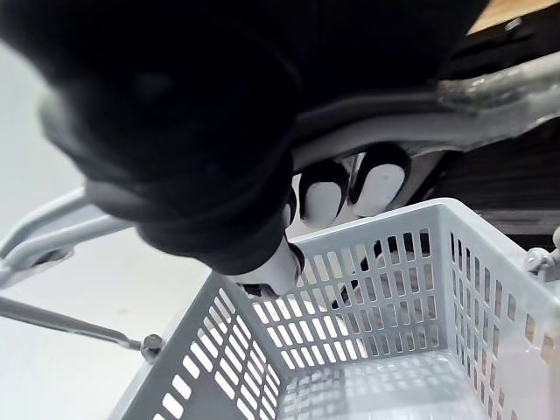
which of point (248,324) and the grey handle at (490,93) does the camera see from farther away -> point (248,324)
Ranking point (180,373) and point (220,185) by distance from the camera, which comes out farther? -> point (180,373)
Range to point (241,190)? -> 7.0 cm
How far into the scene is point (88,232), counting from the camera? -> 9.8 cm
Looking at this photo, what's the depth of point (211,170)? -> 6.1 cm
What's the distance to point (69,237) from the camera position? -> 10.4 cm
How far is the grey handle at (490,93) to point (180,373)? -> 26.5 cm
